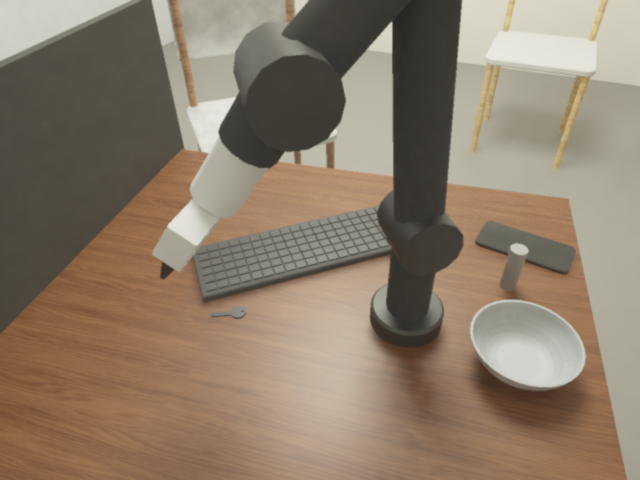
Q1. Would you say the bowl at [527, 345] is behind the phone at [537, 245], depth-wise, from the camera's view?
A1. No

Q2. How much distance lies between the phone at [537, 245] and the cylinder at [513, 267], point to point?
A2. About 138 mm

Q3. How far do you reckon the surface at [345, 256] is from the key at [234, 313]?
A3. About 212 mm

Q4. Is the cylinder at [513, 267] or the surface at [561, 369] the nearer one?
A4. The surface at [561, 369]

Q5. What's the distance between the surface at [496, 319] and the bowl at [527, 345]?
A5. About 55 mm

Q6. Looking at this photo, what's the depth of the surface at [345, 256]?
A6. About 831 mm

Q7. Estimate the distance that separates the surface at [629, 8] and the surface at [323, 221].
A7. About 2839 mm

